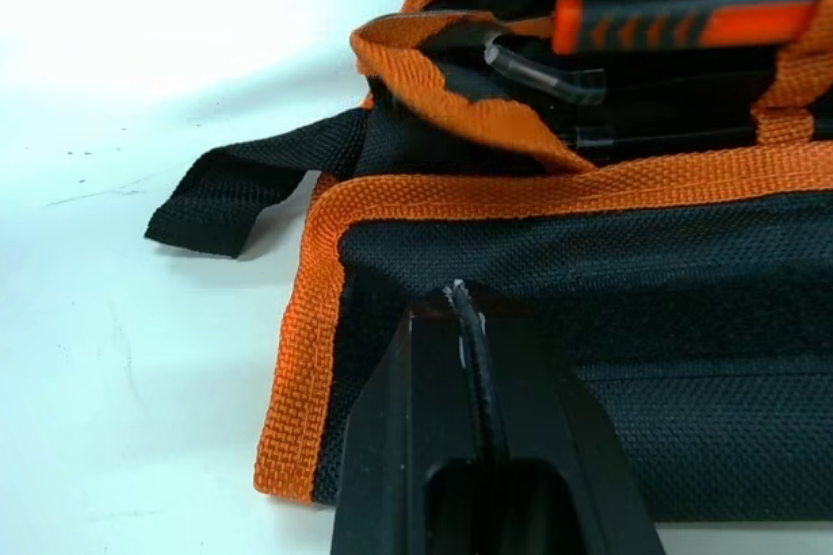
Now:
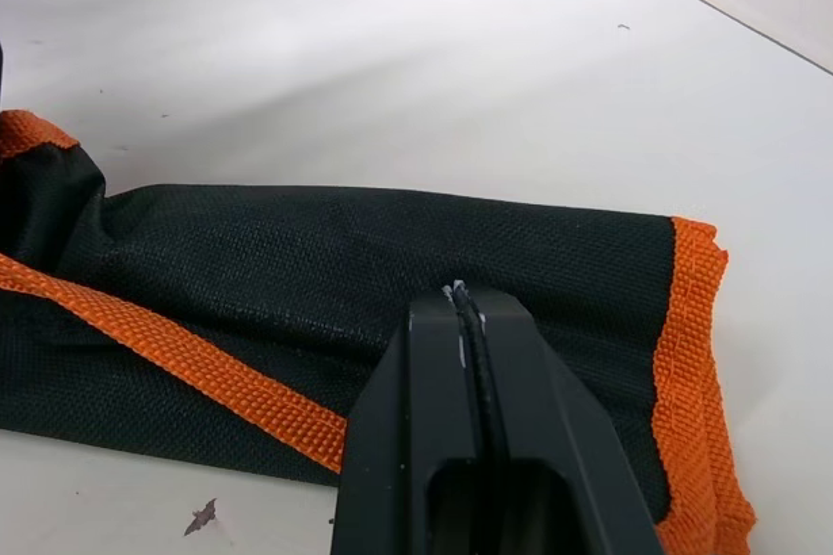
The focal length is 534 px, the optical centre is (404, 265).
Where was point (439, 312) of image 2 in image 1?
on the gripper
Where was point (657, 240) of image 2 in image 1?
moved
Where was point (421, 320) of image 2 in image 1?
on the gripper
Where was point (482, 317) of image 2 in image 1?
on the gripper
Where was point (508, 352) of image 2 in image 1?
on the gripper
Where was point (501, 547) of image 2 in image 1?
on the gripper
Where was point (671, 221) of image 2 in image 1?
out of view
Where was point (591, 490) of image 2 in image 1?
on the gripper
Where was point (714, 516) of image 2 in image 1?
out of view
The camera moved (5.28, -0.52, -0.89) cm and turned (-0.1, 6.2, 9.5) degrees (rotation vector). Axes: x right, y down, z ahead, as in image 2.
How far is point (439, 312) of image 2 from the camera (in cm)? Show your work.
Same point in image 1: it moves with the camera, so can't triangulate
Depth ≈ 7.9 cm
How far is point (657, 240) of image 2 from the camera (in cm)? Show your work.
Same point in image 1: it moved, so can't triangulate
Depth ≈ 10.4 cm
